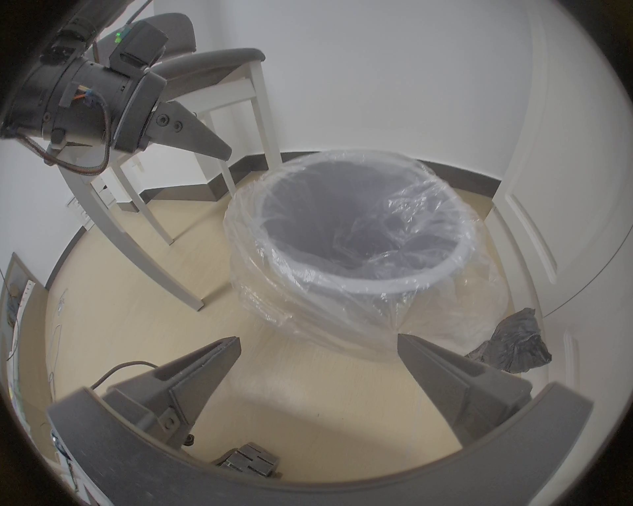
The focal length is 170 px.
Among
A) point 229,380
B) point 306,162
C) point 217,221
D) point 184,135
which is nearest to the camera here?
point 184,135

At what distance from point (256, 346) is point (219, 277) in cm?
21.9

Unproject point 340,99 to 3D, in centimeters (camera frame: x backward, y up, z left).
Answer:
(-48.5, 55.7, -8.5)

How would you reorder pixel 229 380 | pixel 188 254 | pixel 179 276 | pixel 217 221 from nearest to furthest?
pixel 229 380
pixel 179 276
pixel 188 254
pixel 217 221

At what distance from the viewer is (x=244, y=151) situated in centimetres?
75.2

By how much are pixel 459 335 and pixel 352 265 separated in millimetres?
251

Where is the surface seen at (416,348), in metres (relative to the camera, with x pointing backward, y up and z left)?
(-0.073, -0.048, -0.051)

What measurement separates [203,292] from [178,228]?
41.9cm

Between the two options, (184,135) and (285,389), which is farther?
(285,389)

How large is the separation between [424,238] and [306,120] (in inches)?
25.88

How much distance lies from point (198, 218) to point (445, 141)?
1.02 meters

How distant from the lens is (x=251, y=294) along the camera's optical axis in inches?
14.70

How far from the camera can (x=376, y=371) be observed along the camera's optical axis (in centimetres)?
25.0

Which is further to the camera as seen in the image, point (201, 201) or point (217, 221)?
point (201, 201)

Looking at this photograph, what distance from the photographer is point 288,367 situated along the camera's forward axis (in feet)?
0.88

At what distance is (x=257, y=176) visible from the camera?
79.6 centimetres

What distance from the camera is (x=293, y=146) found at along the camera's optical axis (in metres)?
0.68

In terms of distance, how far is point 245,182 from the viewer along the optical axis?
767 mm

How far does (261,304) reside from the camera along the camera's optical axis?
0.35 m

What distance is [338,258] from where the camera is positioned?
1.168 ft

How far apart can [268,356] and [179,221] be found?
2.352ft

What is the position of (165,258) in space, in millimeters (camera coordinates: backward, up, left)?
(-489, -17, 549)

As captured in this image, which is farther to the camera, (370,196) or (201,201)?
(201,201)
